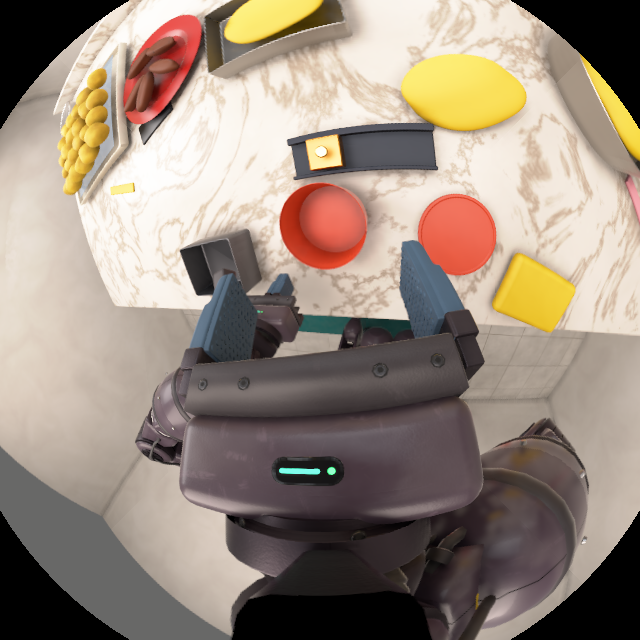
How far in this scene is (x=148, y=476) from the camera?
4.269ft

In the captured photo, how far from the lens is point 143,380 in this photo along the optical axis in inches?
65.88

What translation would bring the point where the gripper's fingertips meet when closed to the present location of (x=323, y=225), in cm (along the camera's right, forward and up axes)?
(0.6, 26.5, 15.3)

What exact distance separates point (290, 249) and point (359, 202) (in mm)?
142

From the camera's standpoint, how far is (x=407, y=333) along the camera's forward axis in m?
0.903

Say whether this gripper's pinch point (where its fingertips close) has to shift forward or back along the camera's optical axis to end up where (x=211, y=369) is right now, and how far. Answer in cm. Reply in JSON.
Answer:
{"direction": "back", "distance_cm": 5.5}

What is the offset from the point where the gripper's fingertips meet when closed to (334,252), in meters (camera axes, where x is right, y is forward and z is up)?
(0.028, 0.290, 0.107)

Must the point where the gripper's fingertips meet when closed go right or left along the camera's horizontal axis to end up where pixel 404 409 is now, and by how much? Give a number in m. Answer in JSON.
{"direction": "right", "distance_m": 0.023}

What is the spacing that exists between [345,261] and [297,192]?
0.457 feet

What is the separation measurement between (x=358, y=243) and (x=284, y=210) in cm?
14.4

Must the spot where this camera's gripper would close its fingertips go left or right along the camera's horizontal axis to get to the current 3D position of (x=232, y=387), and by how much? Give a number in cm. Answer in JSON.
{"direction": "left", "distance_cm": 2.9}

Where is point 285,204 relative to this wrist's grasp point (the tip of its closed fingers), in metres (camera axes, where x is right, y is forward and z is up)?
(-0.056, 0.198, 0.163)

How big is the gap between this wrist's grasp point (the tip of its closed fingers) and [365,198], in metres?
0.295

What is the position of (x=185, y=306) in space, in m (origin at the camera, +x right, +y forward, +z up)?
(-0.466, 0.682, 0.047)

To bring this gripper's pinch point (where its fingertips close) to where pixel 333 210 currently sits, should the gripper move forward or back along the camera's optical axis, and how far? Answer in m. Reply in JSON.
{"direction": "forward", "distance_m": 0.243}

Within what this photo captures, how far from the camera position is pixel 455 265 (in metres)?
0.350

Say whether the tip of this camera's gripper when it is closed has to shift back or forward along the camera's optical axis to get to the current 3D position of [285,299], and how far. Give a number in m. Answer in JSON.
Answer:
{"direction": "forward", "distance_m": 0.201}

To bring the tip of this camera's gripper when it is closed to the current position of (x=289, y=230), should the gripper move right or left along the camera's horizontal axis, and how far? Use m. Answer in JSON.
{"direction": "left", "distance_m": 0.054}

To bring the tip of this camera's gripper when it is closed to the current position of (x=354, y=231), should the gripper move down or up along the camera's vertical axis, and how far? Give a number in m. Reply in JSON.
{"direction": "up", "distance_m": 0.138}

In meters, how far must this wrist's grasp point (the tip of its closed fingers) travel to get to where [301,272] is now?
0.353
